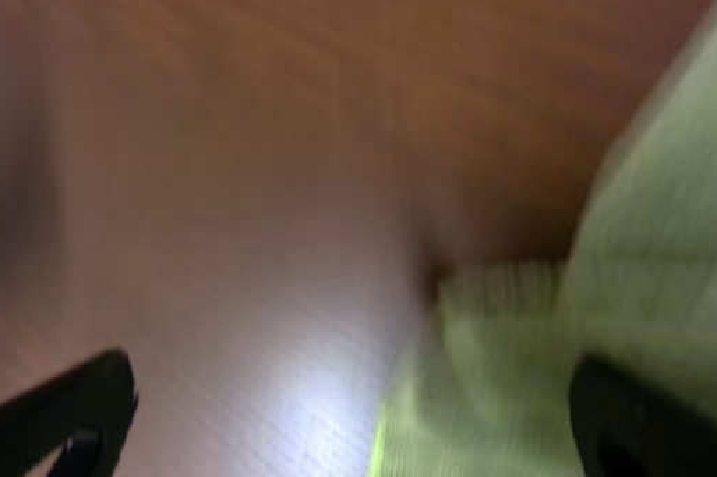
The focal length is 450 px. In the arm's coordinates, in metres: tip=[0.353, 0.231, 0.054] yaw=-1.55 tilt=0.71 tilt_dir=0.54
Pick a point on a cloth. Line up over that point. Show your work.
Cloth: pixel (678, 191)
Going straight down, the gripper lands at: (421, 358)
Offset right in the image ≈ 0.076 m
Offset up in the image ≈ 0.049 m
Image right, in the arm's axes = (cos(yaw), sin(yaw)) = (cos(-1.55), sin(-1.55)) = (0.021, -1.000)
Image up, in the arm's axes = (-sin(yaw), cos(yaw)) = (1.000, 0.021)
Move = offset right · image right + offset up · image up = 0.076 · (0.021, -1.000) + 0.049 · (1.000, 0.021) = (0.051, -0.075) m
Target = tip + move = (0.353, 0.231) + (0.051, -0.075) = (0.404, 0.156) m
Distance to move = √(0.051² + (-0.075)²) = 0.091 m
Lined up before the move (within 0.02 m)? 0.091 ≥ 0.02, so no
